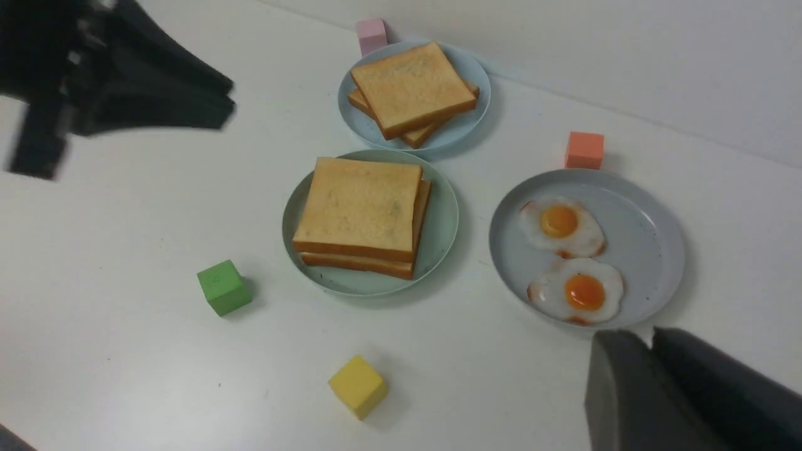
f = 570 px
At the same distance, could all of the toast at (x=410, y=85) be captured in a frame sized to just contain the yellow block at (x=358, y=384)?
No
Which would less easily pass through a narrow gap, the yellow block at (x=358, y=384) or the toast?
The toast
Viewed upside down, would the toast look lower in the photo than the yellow block at (x=358, y=384)?
Yes
